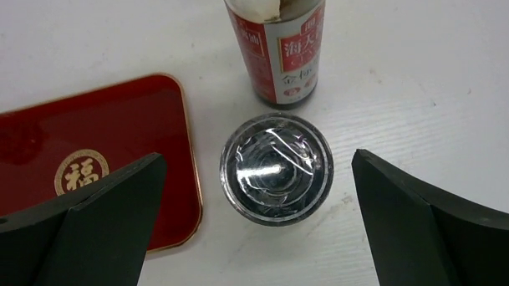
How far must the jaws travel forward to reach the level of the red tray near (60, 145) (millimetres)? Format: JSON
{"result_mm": 113}
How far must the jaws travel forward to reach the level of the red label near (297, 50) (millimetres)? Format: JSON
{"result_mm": 92}
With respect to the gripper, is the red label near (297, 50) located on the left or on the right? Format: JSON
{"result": "right"}
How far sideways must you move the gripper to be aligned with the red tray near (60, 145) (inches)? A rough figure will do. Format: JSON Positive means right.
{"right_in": -8}
